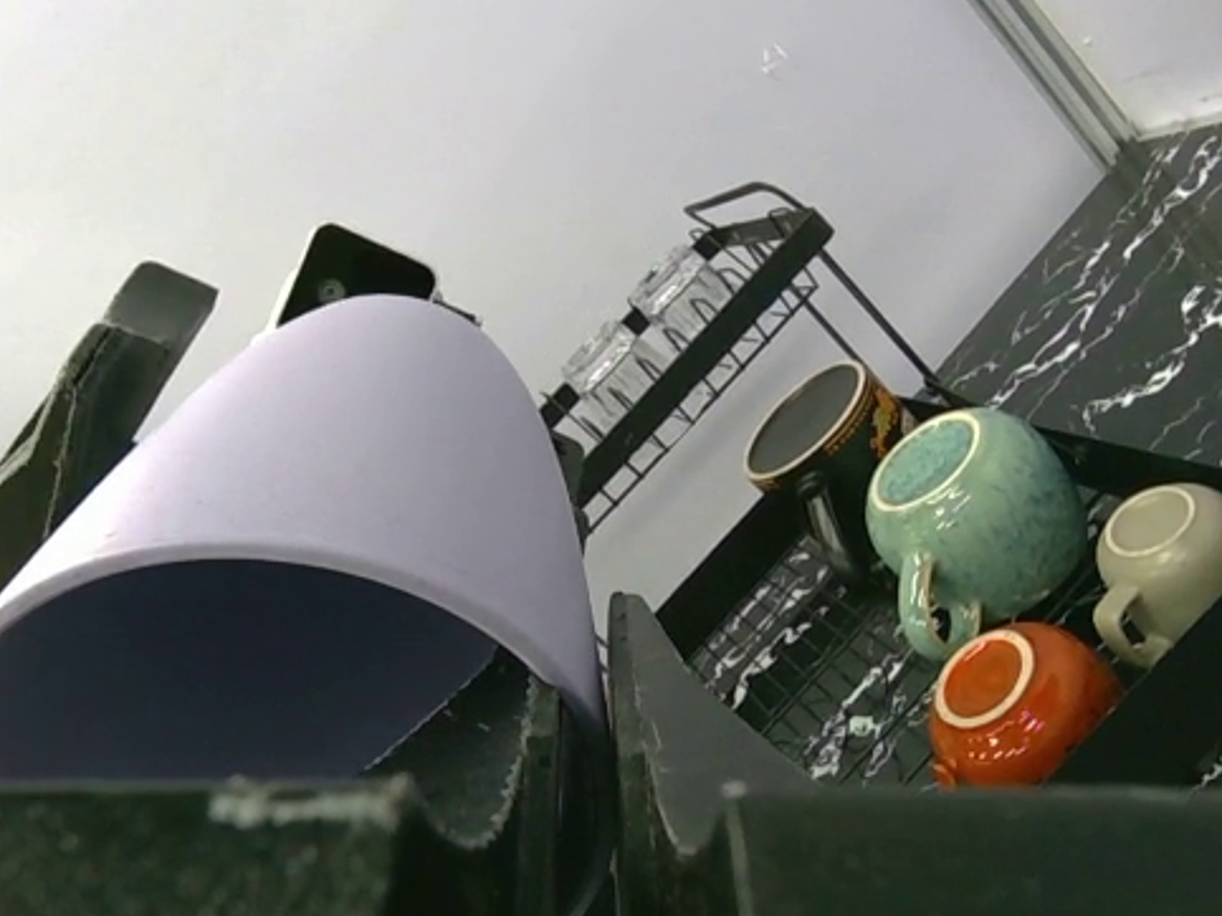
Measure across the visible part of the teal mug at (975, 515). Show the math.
Real span ≈ 10.2 cm
Opposite edges: (890, 566), (1062, 464)
Span in pixels = sqrt((1062 - 890)^2 + (566 - 464)^2) = 200 px
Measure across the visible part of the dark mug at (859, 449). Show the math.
Real span ≈ 8.6 cm
Opposite edges: (803, 503), (903, 409)
Span in pixels = sqrt((903 - 803)^2 + (503 - 409)^2) = 137 px
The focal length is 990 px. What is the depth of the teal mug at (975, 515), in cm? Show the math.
Distance from the camera = focal length * real span / span in pixels = 990 * 10.2 / 200 = 50.5 cm
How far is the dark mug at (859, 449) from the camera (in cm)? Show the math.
Distance from the camera = focal length * real span / span in pixels = 990 * 8.6 / 137 = 62.1 cm
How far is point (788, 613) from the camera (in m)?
0.765
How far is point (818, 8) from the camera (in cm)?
84.2
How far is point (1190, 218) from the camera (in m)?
0.717
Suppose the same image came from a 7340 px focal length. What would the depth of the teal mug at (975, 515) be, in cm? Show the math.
Distance from the camera = focal length * real span / span in pixels = 7340 * 10.2 / 200 = 374.3 cm
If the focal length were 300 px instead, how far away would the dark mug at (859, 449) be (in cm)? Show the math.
Distance from the camera = focal length * real span / span in pixels = 300 * 8.6 / 137 = 18.8 cm
